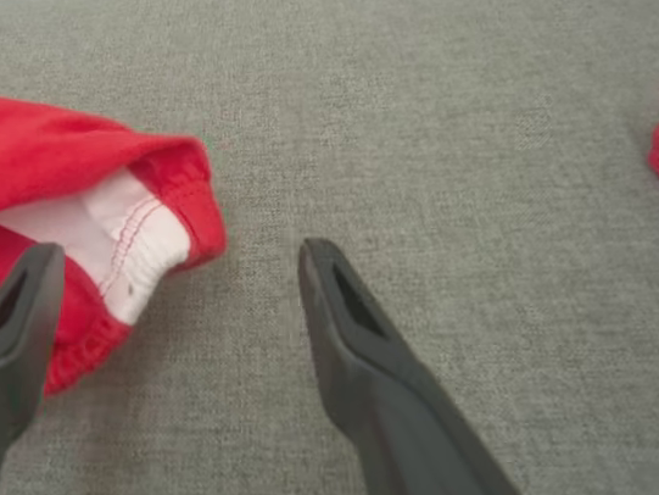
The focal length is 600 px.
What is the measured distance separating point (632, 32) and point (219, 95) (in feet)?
0.47

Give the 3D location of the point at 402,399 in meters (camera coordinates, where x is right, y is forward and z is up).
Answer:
(0.009, 0.078, -0.019)

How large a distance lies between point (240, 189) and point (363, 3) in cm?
12.0

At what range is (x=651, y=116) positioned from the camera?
193 mm

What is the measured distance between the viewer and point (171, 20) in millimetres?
241

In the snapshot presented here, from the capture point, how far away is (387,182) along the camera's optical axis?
17.1cm

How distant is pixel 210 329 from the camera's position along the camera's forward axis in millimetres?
138

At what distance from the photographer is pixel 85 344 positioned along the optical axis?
0.387 ft

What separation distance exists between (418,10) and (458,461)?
20.6 cm

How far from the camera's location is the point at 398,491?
0.232ft

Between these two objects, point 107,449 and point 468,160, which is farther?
point 468,160

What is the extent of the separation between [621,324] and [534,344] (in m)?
0.02

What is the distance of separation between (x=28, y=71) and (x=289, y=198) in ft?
0.42

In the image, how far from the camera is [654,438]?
0.419 feet

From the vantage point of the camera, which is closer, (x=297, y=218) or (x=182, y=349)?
(x=182, y=349)

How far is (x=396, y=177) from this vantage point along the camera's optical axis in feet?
0.56

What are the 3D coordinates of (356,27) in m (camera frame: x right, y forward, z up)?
(0.009, 0.231, 0.082)

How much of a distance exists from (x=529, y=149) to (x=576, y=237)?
3.3cm

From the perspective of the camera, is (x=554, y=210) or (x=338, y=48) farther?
(x=338, y=48)

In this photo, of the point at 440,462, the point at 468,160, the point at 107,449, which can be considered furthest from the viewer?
the point at 468,160

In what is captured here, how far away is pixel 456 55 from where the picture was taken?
0.21 m

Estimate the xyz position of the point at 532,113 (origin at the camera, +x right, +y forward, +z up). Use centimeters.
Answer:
(5.9, 19.2, 3.9)

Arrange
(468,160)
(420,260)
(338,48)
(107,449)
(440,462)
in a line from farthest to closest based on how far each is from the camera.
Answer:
(338,48), (468,160), (420,260), (107,449), (440,462)
